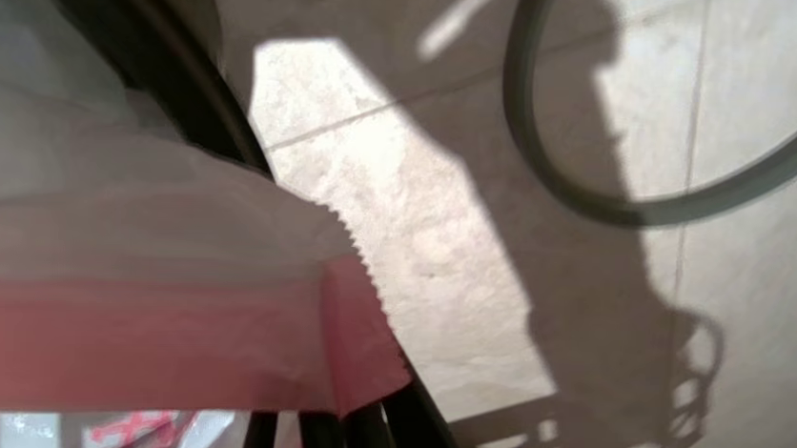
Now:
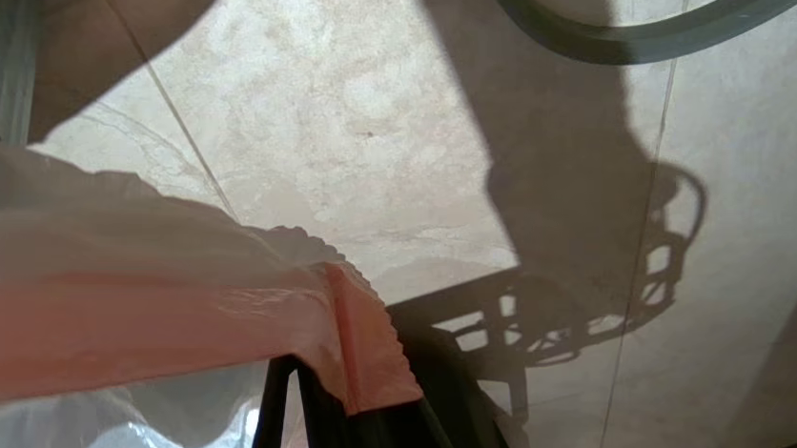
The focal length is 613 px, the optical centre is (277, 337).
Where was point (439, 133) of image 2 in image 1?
[489, 277]
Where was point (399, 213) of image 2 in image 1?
[453, 342]
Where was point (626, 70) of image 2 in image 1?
[643, 233]
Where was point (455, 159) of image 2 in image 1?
[502, 298]
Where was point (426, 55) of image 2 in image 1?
[480, 215]
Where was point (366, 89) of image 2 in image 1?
[431, 240]
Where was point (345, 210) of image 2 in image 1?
[406, 337]
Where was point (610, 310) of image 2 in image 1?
[644, 439]
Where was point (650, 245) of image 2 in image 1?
[676, 381]
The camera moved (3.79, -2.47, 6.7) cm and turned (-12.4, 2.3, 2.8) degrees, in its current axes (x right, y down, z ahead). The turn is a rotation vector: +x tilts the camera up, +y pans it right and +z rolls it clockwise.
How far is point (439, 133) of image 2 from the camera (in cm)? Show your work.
Same point in image 1: (489, 277)
Lens distortion: small
Corrected for the turn = (489, 277) rotated by (12.4, -2.3, -2.8) degrees = (465, 129)
Parallax in x = 465 - 439 = 26 px
Pixels from centre = 465 - 277 = 188 px
Depth = (focal length × move right - pixels from centre × move ahead) / parallax = (613 × 3.79 - 188 × 6.7) / 26 = (2323.27 - 1259.6) / 26 = 1063.67 / 26 = 40.9 cm
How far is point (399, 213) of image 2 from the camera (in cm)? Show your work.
Same point in image 1: (453, 342)
Lens distortion: small
Corrected for the turn = (453, 342) rotated by (12.4, -2.3, -2.8) degrees = (427, 200)
Parallax in x = 427 - 399 = 28 px
Pixels from centre = 427 - 277 = 150 px
Depth = (focal length × move right - pixels from centre × move ahead) / parallax = (613 × 3.79 - 150 × 6.7) / 28 = (2323.27 - 1005) / 28 = 1318.27 / 28 = 47.1 cm
